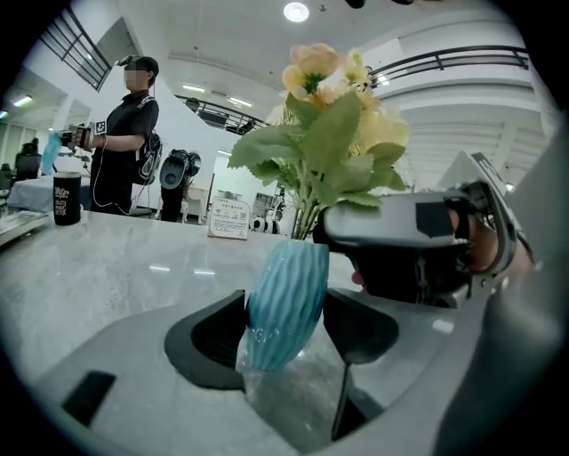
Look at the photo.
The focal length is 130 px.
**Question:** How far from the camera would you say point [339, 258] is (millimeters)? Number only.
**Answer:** 469

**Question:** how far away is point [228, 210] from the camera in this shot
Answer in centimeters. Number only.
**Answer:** 38.8

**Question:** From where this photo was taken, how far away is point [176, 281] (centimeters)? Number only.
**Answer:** 16.0

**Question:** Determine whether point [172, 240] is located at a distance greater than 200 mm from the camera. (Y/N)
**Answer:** Y

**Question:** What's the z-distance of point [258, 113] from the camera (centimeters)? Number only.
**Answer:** 641.0

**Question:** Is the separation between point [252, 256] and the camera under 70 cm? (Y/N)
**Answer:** Y

